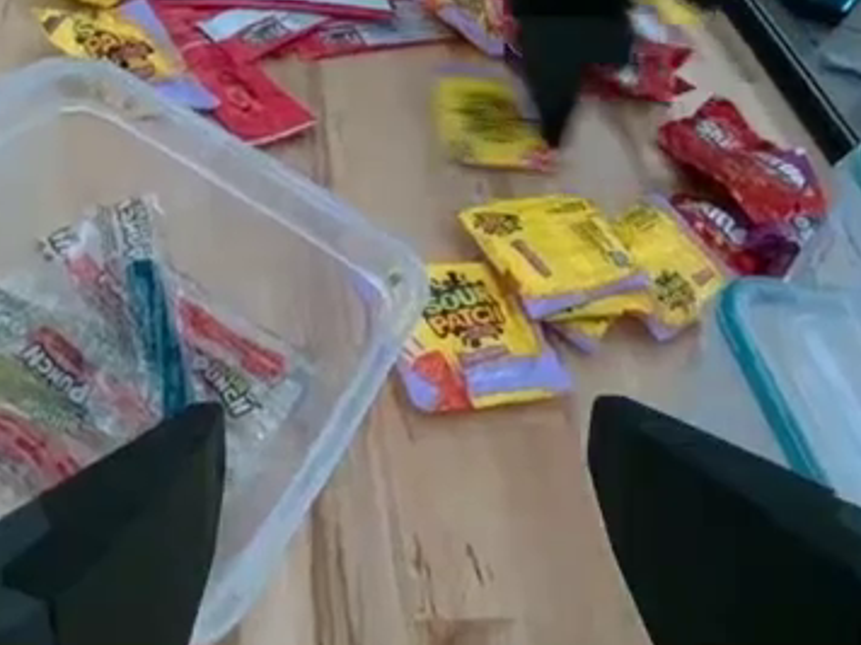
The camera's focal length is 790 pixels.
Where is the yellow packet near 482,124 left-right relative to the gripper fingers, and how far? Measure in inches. right by 2.8 in
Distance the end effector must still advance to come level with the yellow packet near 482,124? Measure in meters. 0.387 m
